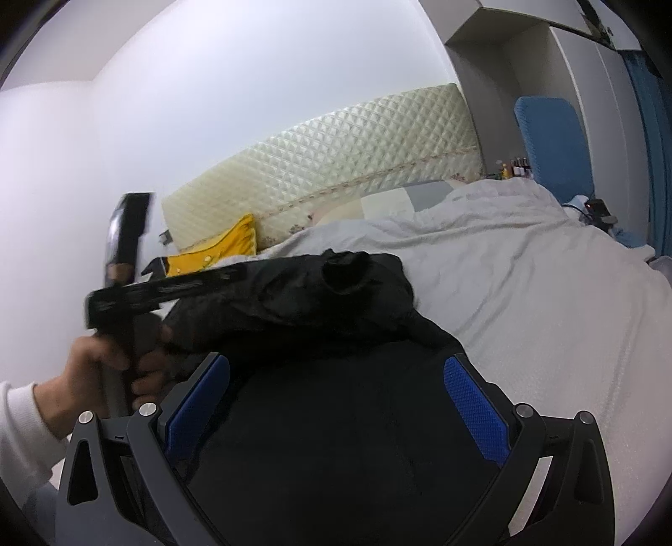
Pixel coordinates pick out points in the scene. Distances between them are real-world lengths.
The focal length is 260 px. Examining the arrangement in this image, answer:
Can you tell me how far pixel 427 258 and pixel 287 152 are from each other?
83.8 centimetres

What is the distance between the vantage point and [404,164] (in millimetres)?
991

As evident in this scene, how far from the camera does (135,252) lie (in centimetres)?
15.8

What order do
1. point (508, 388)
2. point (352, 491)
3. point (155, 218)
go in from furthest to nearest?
point (155, 218), point (508, 388), point (352, 491)

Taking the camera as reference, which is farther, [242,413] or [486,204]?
[486,204]

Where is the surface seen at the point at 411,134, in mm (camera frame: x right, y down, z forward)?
(321, -614, 929)

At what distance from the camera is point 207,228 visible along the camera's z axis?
3.964 feet

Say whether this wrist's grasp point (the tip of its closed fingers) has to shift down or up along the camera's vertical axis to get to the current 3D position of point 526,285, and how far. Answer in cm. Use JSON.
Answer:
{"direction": "up", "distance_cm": 2.8}

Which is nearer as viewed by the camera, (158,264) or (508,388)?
(508,388)

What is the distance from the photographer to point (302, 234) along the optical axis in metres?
0.750

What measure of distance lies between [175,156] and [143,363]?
4.665 feet

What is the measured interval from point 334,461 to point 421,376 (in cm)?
11.9

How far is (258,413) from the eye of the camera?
22.9cm

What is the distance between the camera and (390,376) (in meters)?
0.245

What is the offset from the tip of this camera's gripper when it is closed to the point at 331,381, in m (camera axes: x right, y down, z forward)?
(-0.005, 0.070, 0.128)

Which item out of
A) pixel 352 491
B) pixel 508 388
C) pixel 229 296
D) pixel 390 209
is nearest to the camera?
pixel 352 491

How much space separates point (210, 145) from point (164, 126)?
38.8cm

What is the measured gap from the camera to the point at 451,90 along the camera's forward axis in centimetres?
82.2

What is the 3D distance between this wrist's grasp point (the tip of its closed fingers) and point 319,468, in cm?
10.9

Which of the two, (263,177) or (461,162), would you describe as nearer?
(461,162)

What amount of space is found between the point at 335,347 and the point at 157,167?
5.084 ft

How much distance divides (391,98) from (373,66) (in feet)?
0.704

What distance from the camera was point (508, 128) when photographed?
2.794 ft

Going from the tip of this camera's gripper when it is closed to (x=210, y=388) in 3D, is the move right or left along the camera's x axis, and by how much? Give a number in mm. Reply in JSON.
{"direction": "left", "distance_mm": 52}

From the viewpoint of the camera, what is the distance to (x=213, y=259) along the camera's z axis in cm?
101.5

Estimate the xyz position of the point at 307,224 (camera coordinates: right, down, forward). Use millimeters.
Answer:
(-127, -257, 1154)

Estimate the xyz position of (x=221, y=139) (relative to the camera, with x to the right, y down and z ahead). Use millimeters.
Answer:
(-574, -715, 1078)
